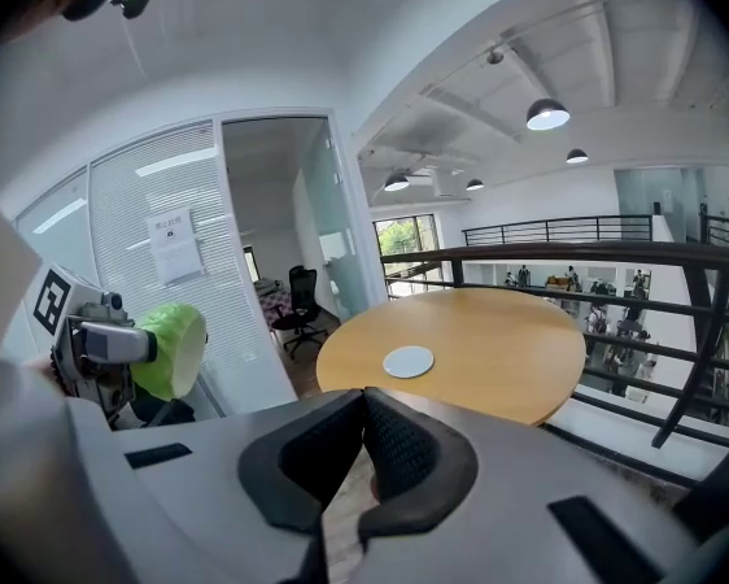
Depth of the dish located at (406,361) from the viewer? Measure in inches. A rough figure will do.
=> 23
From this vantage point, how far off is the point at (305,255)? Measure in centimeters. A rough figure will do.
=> 423
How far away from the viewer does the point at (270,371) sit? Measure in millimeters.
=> 1395
